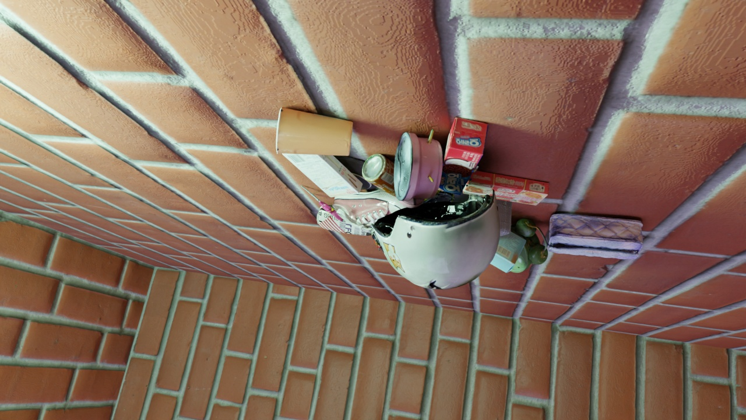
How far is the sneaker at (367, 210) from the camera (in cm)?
122.2
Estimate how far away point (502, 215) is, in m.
1.10
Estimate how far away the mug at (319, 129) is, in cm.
90.5
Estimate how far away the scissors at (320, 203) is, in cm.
129.0
